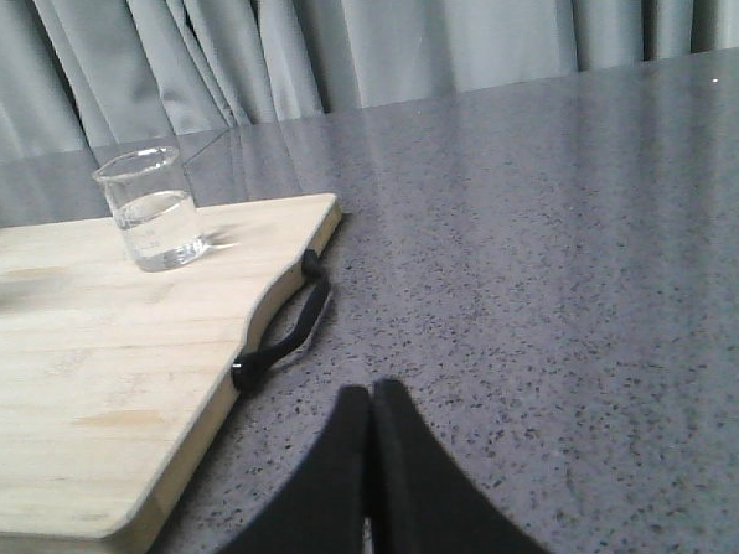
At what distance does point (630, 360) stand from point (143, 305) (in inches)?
9.24

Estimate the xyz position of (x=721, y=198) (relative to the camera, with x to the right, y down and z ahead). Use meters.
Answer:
(0.195, -0.043, 0.337)

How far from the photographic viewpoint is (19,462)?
223mm

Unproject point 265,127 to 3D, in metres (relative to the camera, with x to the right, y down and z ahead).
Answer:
(-0.124, -0.180, 0.726)

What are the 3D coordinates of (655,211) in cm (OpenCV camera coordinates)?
(16.0, -3.7, 34.0)

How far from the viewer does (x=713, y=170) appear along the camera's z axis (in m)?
0.371

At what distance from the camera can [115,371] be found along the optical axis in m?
0.266

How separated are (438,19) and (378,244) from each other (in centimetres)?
41.5

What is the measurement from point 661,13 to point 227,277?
55.9 centimetres

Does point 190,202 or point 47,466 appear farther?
point 190,202

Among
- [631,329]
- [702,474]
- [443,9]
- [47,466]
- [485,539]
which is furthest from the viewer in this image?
[443,9]

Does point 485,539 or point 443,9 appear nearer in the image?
point 485,539

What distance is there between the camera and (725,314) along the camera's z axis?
0.814 feet

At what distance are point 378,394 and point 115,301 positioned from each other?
0.860 ft

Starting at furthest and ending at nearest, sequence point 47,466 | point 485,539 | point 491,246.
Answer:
point 491,246
point 47,466
point 485,539

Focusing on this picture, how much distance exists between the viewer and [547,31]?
64.9 cm

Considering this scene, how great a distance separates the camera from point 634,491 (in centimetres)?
18.4

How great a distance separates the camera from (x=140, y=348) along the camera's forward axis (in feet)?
0.918

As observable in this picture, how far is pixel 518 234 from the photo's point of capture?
346 mm

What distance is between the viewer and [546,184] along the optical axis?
40.5 centimetres

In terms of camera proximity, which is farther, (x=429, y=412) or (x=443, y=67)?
(x=443, y=67)

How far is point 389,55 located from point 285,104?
0.142 m

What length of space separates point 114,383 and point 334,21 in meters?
0.554
